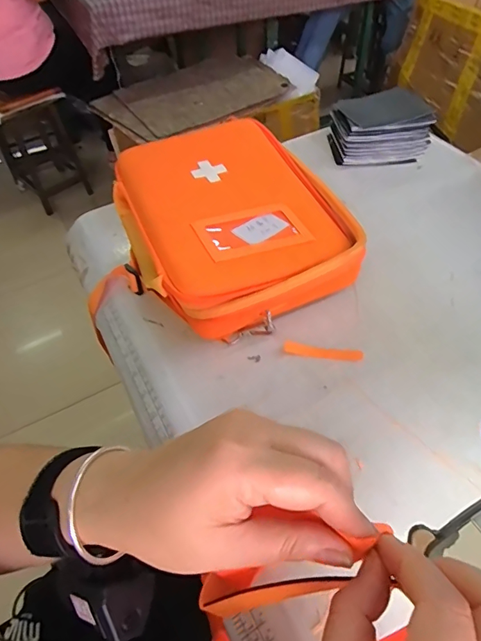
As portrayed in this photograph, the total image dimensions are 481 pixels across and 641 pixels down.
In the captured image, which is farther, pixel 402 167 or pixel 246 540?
pixel 402 167

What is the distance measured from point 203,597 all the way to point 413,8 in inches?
83.67

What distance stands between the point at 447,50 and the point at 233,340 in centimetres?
179.4

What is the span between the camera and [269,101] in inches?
57.62

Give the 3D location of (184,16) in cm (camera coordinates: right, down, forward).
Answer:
(-17.9, -96.9, 138.7)

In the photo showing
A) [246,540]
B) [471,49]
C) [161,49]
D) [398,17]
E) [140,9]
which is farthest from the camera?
[161,49]

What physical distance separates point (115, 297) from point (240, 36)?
5.138ft

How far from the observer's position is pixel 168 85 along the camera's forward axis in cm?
154.4

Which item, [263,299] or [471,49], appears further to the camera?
[471,49]

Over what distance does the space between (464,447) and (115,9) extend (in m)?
1.525

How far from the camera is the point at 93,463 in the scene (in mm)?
239

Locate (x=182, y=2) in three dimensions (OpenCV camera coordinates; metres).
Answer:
(-0.179, -0.983, 1.344)

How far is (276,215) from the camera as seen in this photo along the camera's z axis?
0.435m

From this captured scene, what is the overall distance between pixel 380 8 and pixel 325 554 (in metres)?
2.368

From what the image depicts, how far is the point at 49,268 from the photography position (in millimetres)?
1780

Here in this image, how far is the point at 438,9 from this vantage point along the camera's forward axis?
5.399ft

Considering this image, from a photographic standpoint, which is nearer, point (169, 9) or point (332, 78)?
point (169, 9)

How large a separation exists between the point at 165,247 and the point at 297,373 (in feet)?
0.548

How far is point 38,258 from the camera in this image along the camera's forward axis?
6.210 feet

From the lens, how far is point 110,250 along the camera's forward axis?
51.7cm

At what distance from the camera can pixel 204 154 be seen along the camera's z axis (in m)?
0.500

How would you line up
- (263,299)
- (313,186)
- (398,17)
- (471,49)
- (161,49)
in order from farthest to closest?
(161,49) > (398,17) > (471,49) > (313,186) > (263,299)

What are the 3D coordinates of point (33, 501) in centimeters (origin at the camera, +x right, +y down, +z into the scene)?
(-11.8, 10.3, 24.8)
